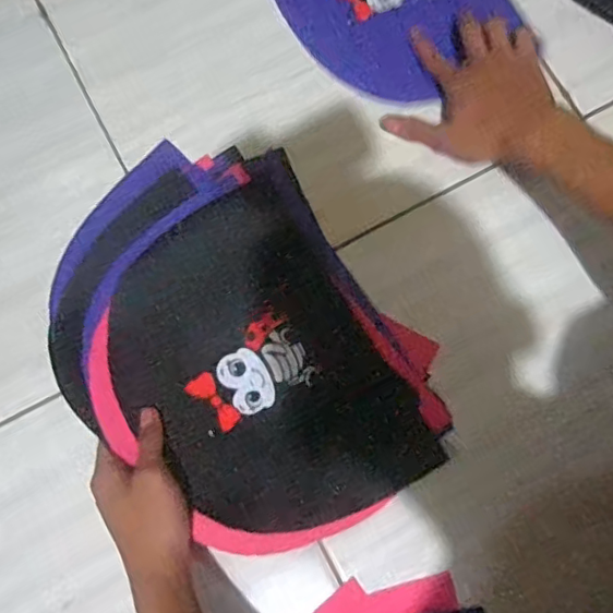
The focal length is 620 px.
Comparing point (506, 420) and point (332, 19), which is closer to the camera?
point (506, 420)

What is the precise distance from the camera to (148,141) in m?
0.579

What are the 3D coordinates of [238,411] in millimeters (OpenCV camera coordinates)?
(-56, 86, 508)

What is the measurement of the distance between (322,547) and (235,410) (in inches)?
5.12

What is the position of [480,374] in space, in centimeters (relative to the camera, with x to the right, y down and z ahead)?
(15.0, 5.9, 53.4)

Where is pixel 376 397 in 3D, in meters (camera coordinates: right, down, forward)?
(0.060, 0.077, 0.525)

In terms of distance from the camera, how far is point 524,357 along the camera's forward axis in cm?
53.3

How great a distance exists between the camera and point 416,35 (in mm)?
588

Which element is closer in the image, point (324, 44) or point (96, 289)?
point (96, 289)

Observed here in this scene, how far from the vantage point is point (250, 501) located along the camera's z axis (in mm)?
490

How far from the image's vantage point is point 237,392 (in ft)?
1.687

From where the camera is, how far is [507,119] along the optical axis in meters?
0.499

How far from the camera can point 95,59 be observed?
0.592m

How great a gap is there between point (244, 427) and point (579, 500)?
28.3cm

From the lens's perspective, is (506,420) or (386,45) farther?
(386,45)

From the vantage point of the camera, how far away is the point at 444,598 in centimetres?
49.6

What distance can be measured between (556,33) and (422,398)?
0.388m

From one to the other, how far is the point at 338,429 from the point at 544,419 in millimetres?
176

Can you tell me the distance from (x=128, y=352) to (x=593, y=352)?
0.391 m

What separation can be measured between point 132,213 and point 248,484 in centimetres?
25.6

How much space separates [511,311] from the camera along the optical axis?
54.1 cm
